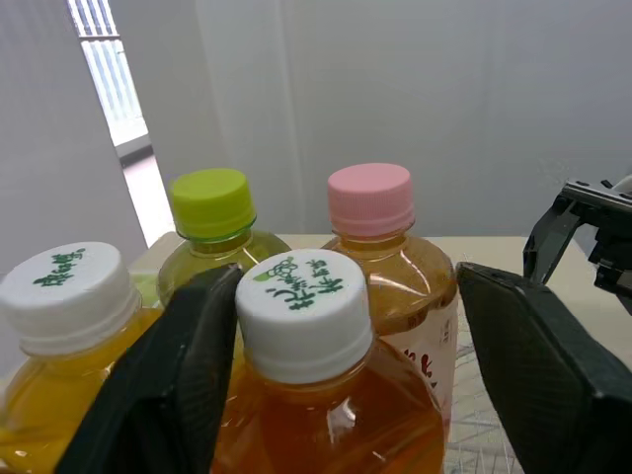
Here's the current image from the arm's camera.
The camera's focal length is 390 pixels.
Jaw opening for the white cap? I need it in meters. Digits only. 0.029
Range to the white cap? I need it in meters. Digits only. 0.078
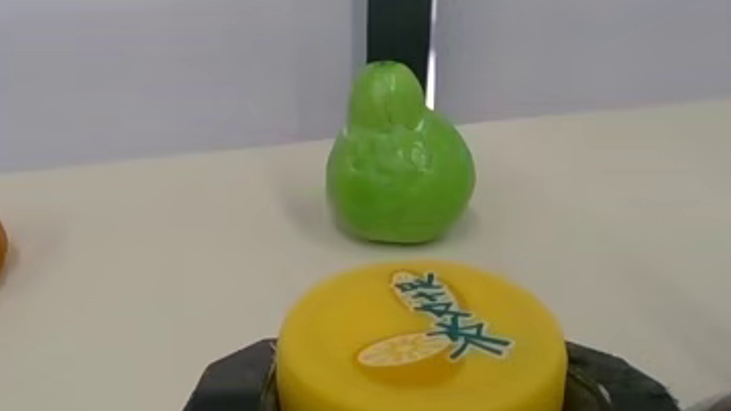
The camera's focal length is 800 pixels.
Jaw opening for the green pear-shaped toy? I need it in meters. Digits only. 0.071
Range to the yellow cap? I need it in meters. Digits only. 0.077
